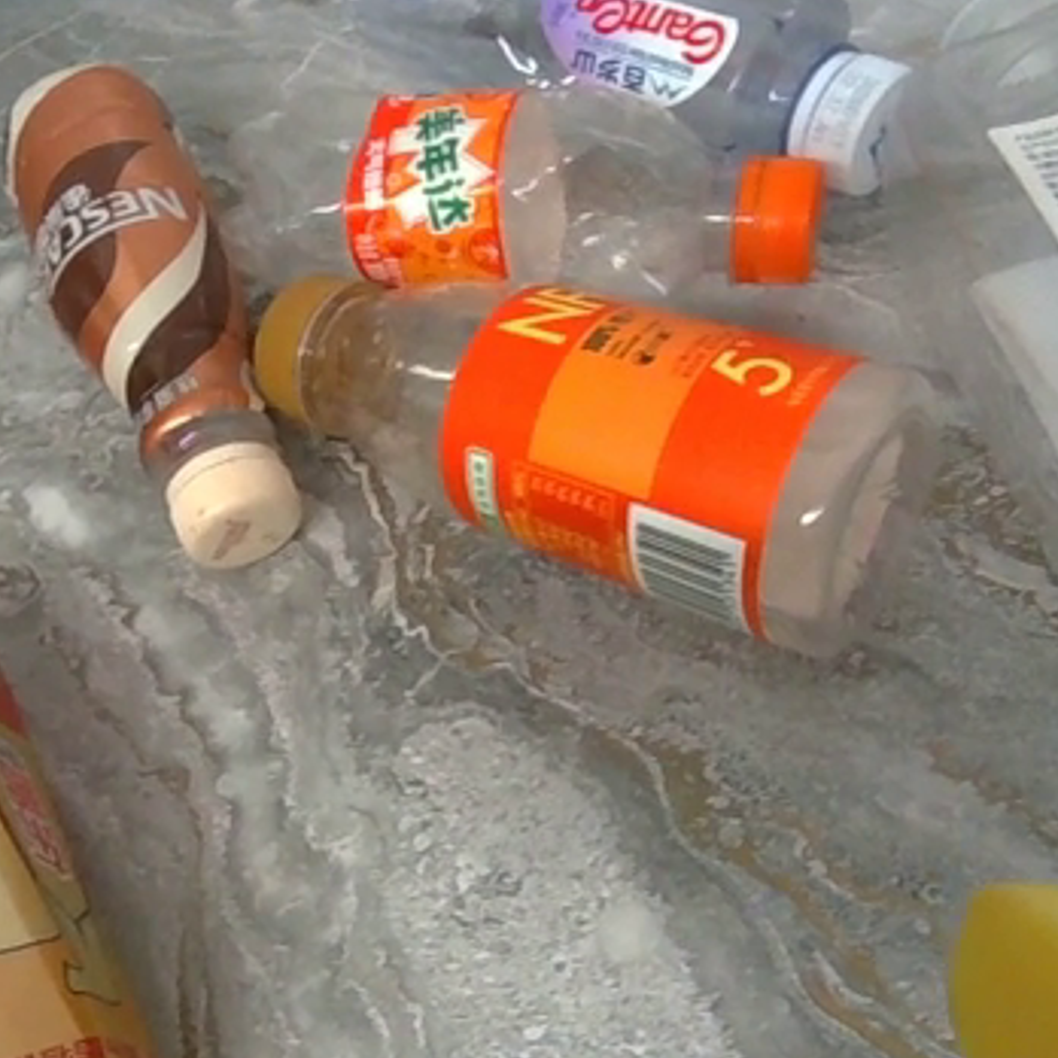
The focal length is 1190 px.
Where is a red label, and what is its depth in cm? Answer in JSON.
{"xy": [627, 439], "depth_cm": 22.8}
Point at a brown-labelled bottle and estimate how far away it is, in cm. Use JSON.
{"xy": [104, 190], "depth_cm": 33.1}
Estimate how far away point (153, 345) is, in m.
0.314
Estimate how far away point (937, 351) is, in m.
0.282
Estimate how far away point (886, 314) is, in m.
0.291
